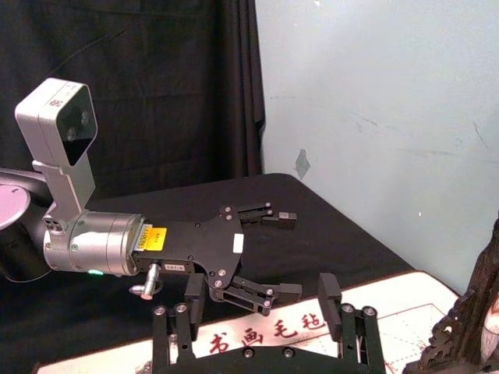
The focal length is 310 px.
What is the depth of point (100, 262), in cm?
25.6
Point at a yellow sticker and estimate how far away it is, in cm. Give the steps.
Pixel: (151, 241)
Edges: (141, 237), (164, 240)
Apparent size = √((164 - 141)² + (240 - 237)²) = 23 px
True size ≈ 2.0 cm
Depth = focal length × true size / apparent size = 310 × 2.0 / 23 = 27.0 cm
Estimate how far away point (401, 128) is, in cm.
43.2
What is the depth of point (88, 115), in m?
0.200
